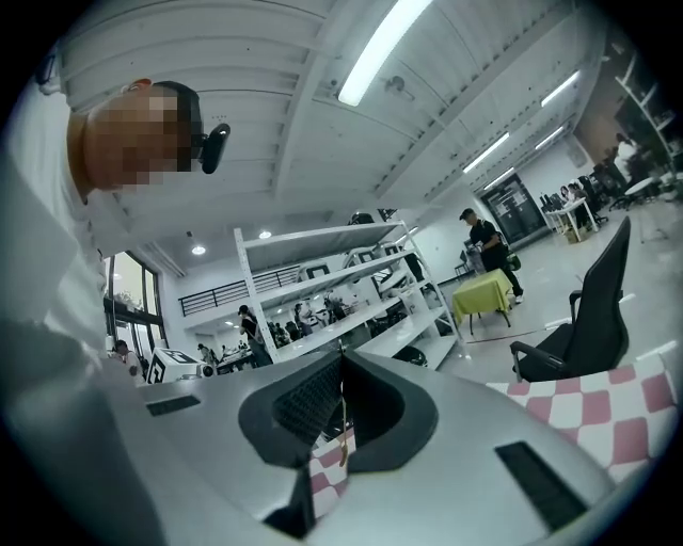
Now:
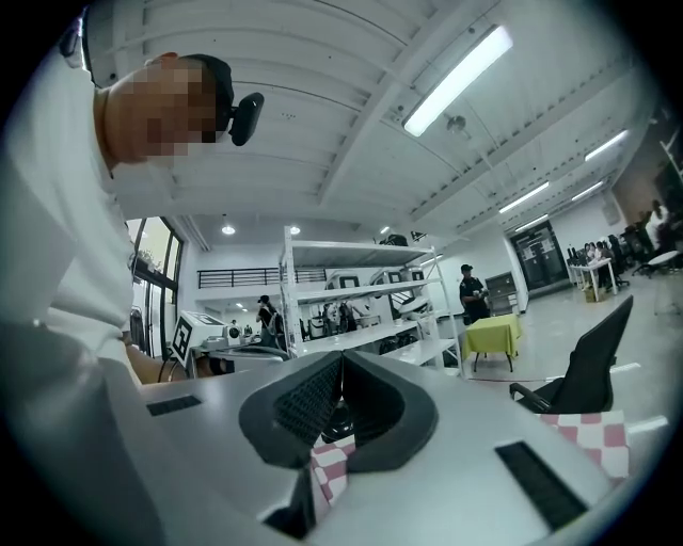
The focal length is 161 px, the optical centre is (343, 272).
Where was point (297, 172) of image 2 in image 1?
[243, 172]
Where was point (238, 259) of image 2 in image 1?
[216, 277]
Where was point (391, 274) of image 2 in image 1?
[361, 254]
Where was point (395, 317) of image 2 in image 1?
[381, 297]
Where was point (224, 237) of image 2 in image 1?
[197, 258]
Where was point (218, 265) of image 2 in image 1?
[197, 287]
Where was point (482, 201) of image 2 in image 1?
[445, 164]
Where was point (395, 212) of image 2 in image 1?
[357, 193]
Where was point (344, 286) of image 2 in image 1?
[312, 276]
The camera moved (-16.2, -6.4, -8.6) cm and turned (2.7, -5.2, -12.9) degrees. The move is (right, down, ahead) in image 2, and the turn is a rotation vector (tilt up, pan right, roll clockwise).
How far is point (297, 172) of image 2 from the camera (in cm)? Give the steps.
Match in image 1: (243, 172)
Lens distortion: too large to triangulate
Depth by eye ≈ 172.9 cm
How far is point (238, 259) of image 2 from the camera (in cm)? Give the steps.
Match in image 1: (216, 277)
Lens distortion: too large to triangulate
Depth by eye ≈ 660.8 cm
